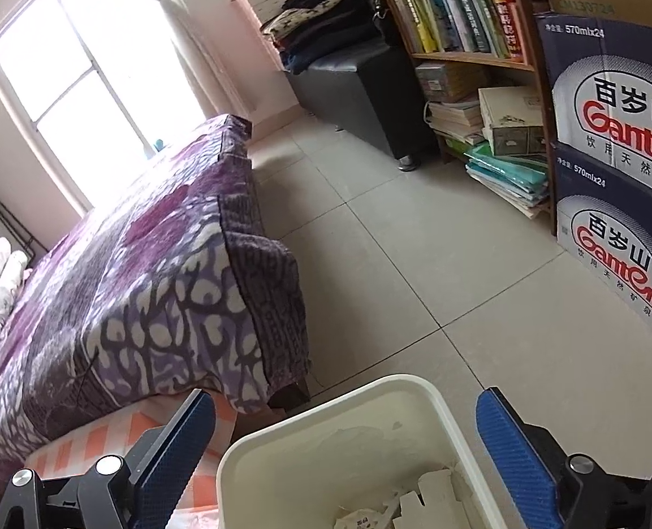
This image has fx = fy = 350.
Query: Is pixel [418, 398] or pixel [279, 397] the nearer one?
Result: pixel [418, 398]
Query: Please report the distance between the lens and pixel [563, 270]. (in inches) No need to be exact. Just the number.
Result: 23
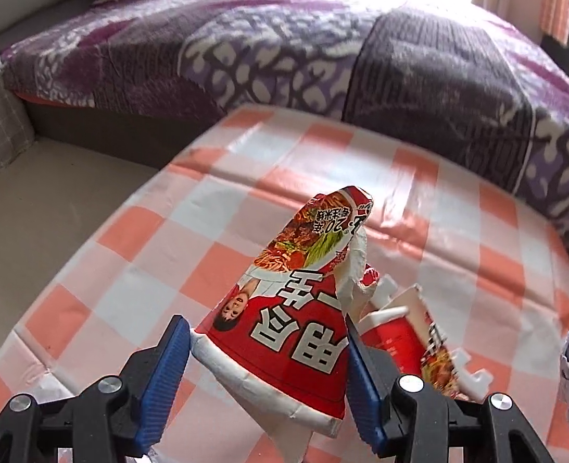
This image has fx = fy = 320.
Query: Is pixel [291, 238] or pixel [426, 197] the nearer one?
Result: pixel [291, 238]
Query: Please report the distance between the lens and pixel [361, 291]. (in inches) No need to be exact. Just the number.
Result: 4
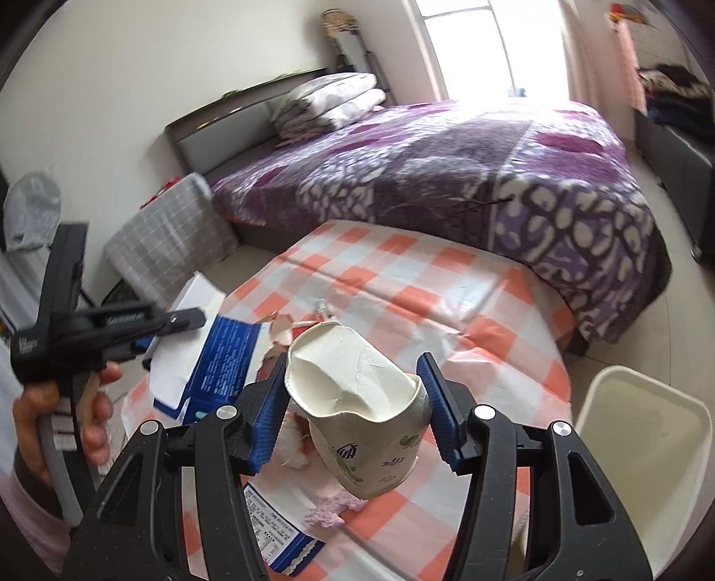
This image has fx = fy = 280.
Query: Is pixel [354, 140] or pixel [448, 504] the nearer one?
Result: pixel [448, 504]
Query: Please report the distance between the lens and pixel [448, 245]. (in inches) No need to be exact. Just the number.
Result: 17
